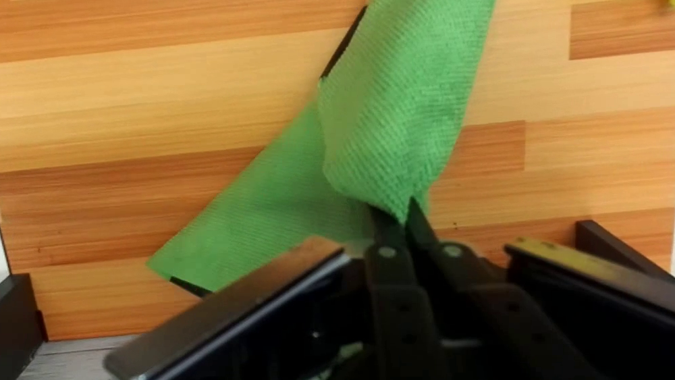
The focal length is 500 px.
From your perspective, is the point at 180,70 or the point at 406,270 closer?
the point at 406,270

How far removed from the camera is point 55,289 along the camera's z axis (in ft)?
0.974

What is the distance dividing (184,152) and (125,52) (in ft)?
0.205

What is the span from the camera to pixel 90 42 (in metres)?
0.259

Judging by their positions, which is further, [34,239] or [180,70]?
[34,239]

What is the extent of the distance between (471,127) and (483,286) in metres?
0.188

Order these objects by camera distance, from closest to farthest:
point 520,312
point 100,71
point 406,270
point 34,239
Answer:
point 520,312 → point 406,270 → point 100,71 → point 34,239

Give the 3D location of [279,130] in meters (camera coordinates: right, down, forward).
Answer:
(-0.033, -0.034, 0.279)

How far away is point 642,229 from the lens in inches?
12.02

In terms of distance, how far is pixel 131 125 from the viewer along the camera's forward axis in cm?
27.3

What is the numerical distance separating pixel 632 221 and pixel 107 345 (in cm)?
32.4

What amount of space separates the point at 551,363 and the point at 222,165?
0.751 ft

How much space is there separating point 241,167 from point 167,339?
0.198 metres

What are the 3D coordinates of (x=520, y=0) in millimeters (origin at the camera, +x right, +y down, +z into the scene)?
(97, -101, 266)

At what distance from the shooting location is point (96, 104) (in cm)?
26.9

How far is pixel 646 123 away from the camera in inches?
11.35

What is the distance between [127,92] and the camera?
268mm

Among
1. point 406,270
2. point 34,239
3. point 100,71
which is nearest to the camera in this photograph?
point 406,270

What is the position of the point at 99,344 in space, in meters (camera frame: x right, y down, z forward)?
(-0.146, 0.095, 0.301)

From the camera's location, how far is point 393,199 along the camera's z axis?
6.23 inches

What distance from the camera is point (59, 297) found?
0.298 metres

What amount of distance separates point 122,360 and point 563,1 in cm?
27.4

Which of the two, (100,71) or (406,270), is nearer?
(406,270)
